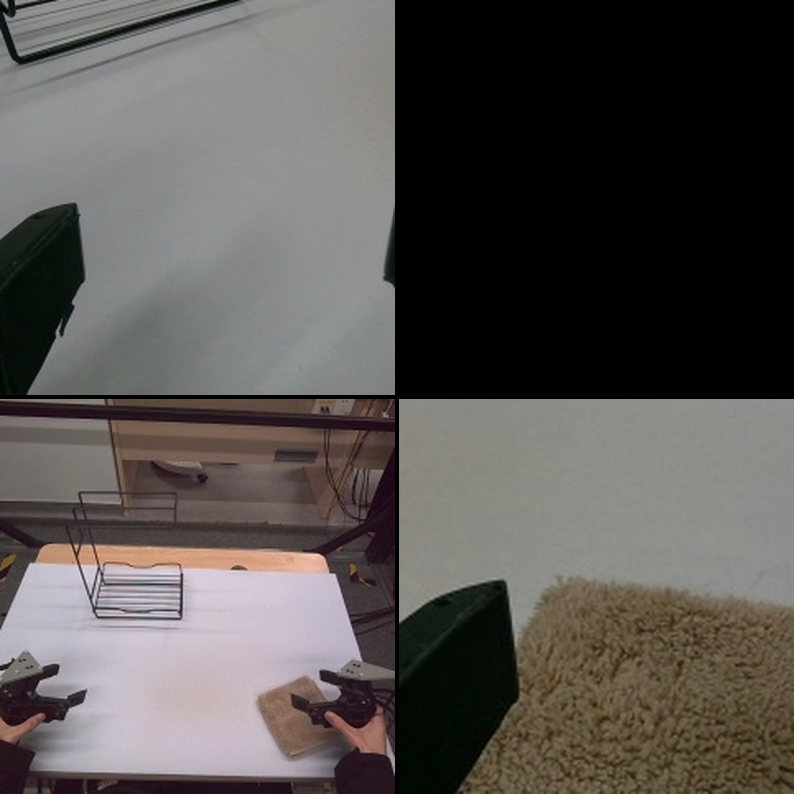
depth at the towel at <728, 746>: 12 cm
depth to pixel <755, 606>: 14 cm
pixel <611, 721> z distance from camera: 14 cm
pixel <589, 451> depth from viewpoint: 24 cm
